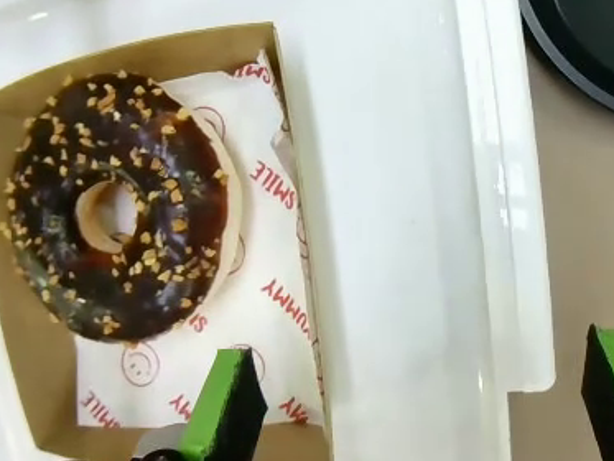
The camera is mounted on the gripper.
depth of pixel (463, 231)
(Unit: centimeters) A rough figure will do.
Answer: Pixel (463, 231) sits about 19 cm away.
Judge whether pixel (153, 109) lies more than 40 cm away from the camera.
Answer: No
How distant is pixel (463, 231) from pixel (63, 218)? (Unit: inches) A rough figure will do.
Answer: The distance is about 5 in.
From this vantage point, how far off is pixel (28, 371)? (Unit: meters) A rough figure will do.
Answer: Roughly 0.22 m.
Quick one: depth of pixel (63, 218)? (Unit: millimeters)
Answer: The camera is 197 mm from pixel (63, 218).
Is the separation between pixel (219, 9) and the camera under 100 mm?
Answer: No
